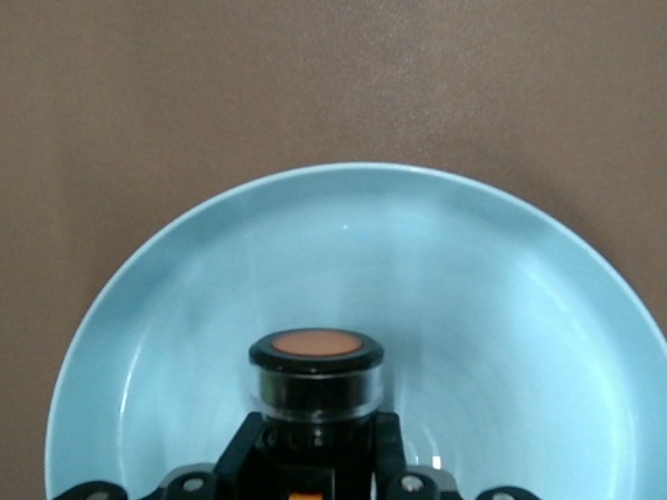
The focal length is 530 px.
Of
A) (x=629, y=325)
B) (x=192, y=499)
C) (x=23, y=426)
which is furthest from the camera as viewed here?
(x=23, y=426)

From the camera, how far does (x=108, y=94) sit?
0.544 ft

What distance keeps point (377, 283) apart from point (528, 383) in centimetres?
5.5

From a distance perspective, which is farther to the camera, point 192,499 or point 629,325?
point 629,325

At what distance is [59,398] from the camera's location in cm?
15.3

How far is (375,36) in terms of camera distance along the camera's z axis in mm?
158

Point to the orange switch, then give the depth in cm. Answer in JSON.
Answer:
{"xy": [316, 380], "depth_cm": 12.6}

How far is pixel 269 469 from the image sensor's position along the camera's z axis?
0.131 meters

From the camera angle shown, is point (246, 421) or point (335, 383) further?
point (246, 421)

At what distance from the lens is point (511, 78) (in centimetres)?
15.6

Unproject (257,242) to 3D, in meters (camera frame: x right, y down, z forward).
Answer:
(-0.022, -0.002, 0.159)

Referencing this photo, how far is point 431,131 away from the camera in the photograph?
0.521 feet

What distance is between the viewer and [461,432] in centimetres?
16.1

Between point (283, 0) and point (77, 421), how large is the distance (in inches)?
5.52

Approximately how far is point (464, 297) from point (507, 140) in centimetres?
4.9

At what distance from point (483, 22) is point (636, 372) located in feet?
0.364

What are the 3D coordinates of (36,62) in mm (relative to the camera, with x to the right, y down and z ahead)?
(-92, -58, 167)

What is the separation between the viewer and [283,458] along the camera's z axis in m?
0.131
